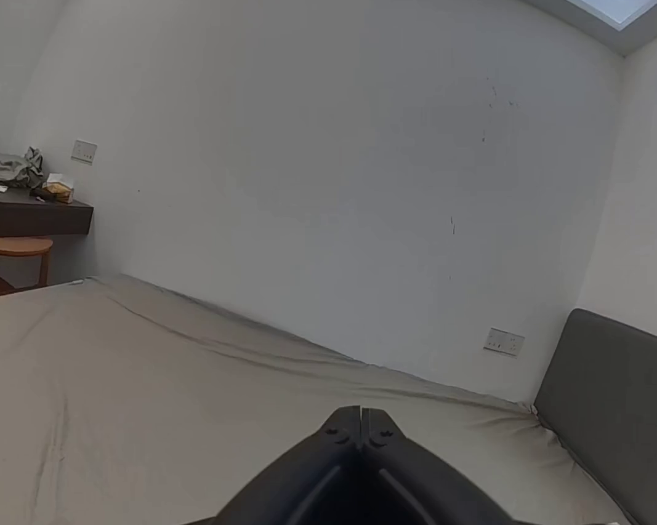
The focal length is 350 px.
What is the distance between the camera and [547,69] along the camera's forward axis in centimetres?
124.2

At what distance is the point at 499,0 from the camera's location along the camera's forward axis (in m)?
1.235

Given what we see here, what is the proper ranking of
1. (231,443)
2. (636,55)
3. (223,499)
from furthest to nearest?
(636,55) > (231,443) > (223,499)

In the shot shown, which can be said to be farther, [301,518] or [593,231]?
[593,231]

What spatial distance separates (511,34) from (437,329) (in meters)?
1.403

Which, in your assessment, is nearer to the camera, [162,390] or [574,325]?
[162,390]

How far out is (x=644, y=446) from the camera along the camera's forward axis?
0.621 m

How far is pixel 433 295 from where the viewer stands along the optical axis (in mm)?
1371

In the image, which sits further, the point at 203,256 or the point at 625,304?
the point at 203,256

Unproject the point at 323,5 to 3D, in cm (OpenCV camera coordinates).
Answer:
(-4.6, -116.1, 131.7)

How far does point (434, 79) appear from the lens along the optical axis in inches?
51.27

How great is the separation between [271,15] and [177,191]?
91.0 centimetres

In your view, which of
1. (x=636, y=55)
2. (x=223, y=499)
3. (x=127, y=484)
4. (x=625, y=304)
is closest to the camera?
(x=127, y=484)

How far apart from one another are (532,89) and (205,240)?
62.46 inches

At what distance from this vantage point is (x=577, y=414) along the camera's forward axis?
0.996 meters

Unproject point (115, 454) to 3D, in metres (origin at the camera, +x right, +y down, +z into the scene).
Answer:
(-0.397, 0.346, 0.506)

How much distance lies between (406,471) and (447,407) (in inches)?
49.64

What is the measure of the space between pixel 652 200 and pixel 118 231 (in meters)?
2.308

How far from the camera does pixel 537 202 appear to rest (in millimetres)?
1299

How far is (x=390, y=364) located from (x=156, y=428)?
1.001m

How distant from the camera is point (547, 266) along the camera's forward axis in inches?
51.68

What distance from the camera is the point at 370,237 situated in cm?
137.7

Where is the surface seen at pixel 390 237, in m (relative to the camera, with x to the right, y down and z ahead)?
(0.243, -0.098, 1.370)
